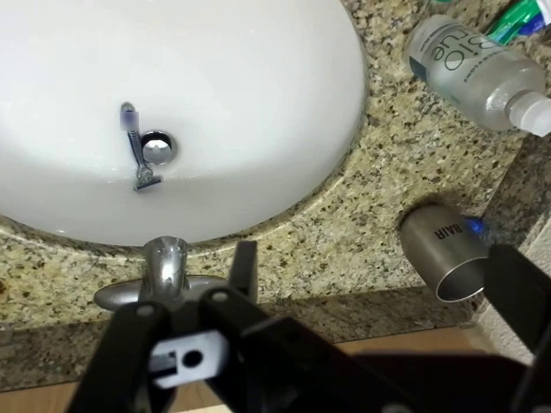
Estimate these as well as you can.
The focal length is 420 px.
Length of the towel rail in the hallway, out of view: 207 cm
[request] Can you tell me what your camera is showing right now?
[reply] A bathroom counter seen from above, with a razor in a white sink, a faucet, a metal cup and a clear bottle near your black gripper.
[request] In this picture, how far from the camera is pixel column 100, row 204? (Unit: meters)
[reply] 0.462 m
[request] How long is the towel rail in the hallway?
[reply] 207 cm
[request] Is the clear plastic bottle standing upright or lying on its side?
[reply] Lying on its side
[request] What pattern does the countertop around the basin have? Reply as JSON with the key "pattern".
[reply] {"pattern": "speckled"}
